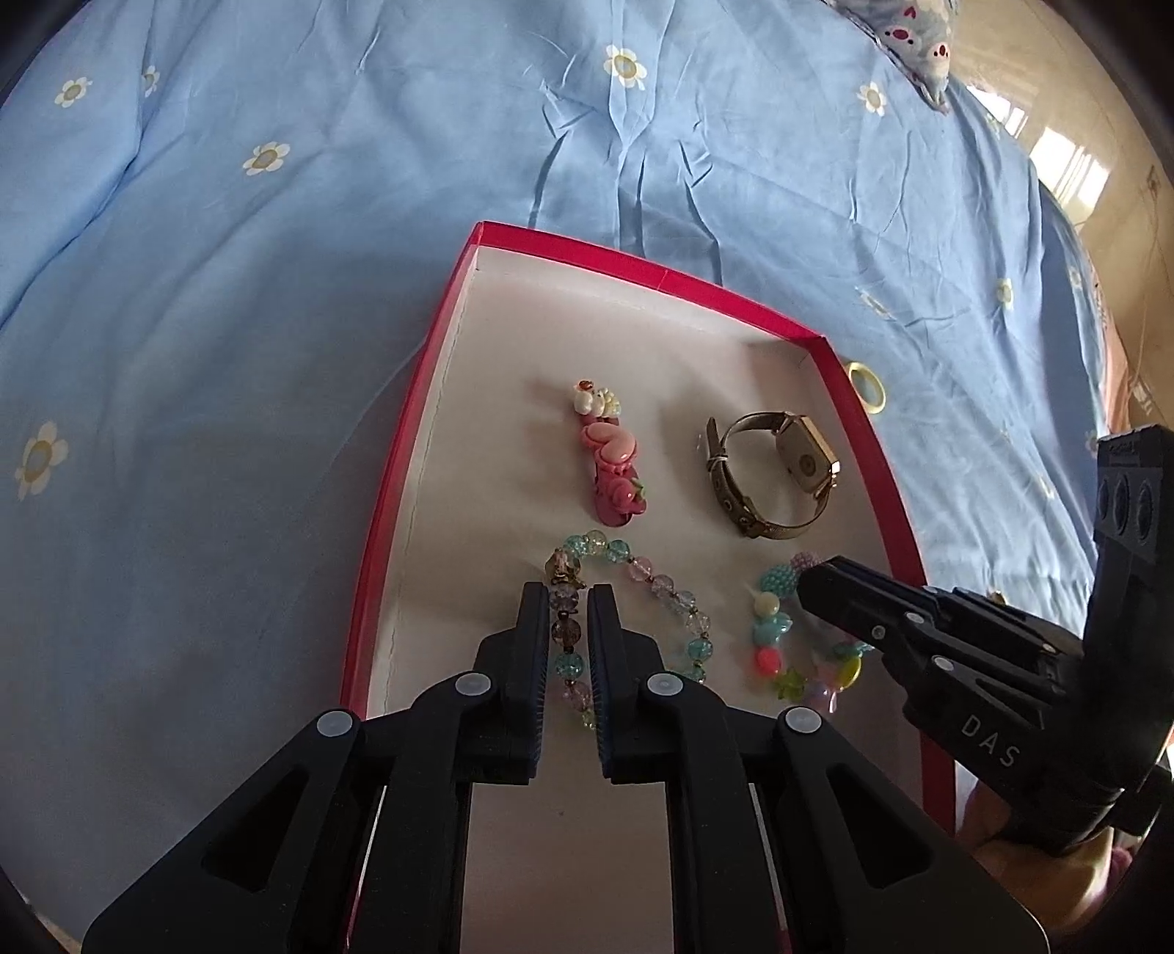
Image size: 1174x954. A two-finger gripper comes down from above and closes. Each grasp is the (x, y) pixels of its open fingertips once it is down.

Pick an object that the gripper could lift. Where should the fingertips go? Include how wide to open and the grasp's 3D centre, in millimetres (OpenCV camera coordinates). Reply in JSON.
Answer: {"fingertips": [[735, 409], [809, 548]], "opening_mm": 71, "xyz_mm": [88, -4, 180]}

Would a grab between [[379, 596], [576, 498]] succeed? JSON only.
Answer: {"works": false, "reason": "misses"}

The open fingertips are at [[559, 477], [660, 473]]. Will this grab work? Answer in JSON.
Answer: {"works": true}

